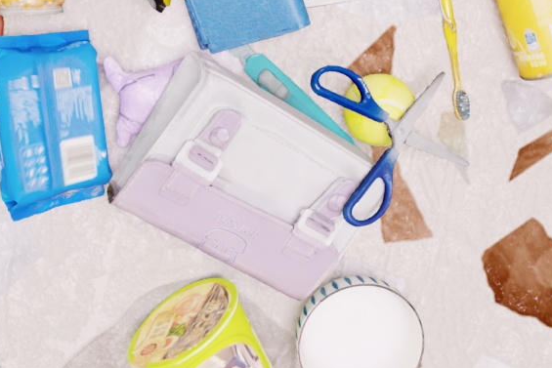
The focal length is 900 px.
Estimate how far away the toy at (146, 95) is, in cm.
78.8
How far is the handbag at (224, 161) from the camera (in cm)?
75.7
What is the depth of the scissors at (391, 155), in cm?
75.1
